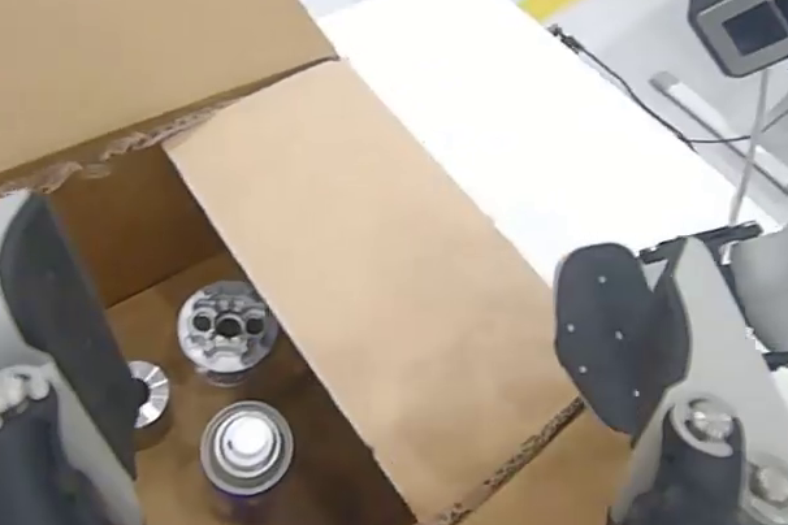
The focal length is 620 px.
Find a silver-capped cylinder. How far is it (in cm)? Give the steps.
Location: (242, 445)
Endpoints: (216, 413), (278, 485)
Apparent size = sqrt((278 - 216)^2 + (485 - 413)^2) = 95 px
True size: about 4.4 cm
Distance from the camera = focal length * true size / apparent size = 620 * 4.4 / 95 = 28.7 cm
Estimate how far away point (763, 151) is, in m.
1.609
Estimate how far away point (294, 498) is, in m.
0.375
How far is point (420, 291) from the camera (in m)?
0.298
